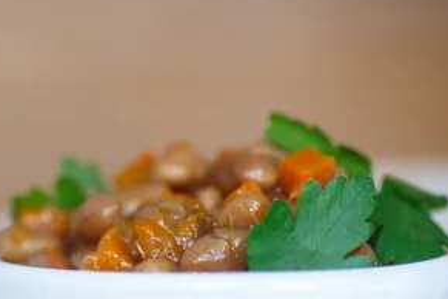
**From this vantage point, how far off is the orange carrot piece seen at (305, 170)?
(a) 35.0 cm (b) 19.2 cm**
a

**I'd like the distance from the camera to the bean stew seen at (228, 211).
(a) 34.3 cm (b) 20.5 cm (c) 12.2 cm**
a

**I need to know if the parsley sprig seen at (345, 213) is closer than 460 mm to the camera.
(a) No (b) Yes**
b

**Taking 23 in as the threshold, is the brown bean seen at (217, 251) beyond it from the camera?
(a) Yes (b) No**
b

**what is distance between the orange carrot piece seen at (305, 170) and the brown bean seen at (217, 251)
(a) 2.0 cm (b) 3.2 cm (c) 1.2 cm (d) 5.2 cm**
b

